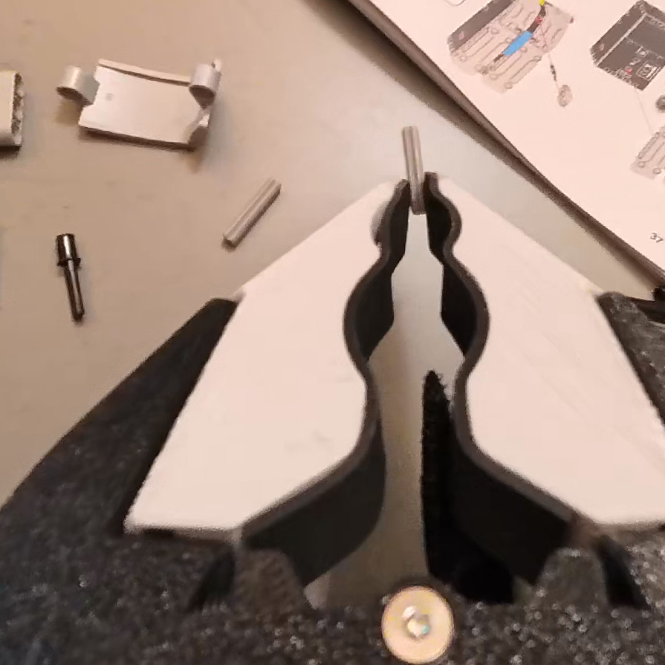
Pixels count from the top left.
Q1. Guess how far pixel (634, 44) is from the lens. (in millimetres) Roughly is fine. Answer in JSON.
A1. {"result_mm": 199}

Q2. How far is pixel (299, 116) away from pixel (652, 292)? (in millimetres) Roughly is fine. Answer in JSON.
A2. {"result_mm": 129}

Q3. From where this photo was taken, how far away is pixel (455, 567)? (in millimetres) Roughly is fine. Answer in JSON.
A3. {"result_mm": 163}

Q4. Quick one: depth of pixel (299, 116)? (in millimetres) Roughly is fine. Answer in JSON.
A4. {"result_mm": 190}

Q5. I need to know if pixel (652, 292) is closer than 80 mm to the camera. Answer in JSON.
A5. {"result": false}

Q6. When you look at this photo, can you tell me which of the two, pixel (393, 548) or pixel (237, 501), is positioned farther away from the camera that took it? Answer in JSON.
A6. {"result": "pixel (393, 548)"}

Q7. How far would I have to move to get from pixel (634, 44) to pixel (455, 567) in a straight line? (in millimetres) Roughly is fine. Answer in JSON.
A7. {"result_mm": 191}

